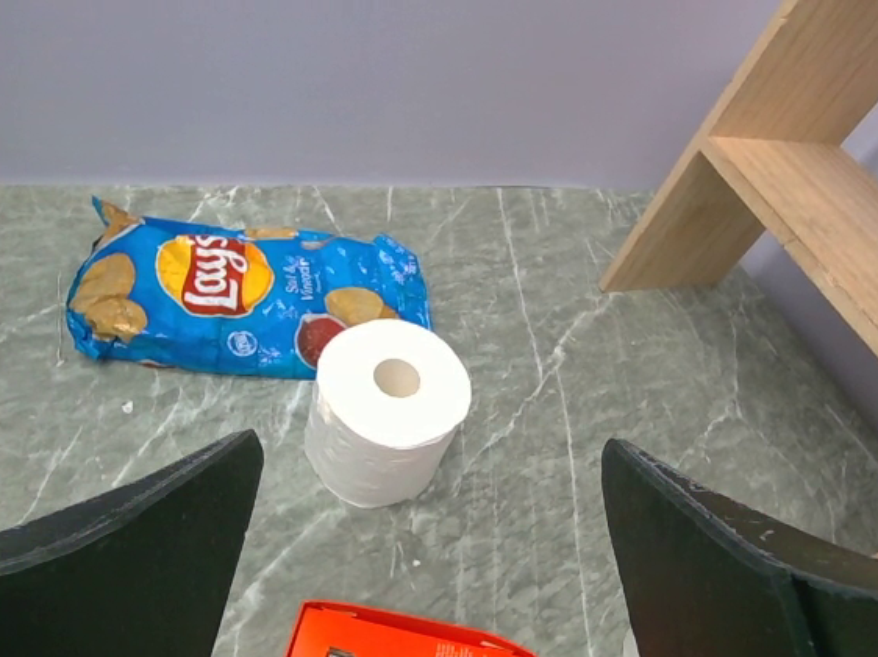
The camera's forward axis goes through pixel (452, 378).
1. hey, could you tell me where the bare white roll is compared to the gripper's fingertips? i'd like x, y, z in inches, with the camera's axes being x right, y down, z forward.
(-1.5, -0.4, 12.1)
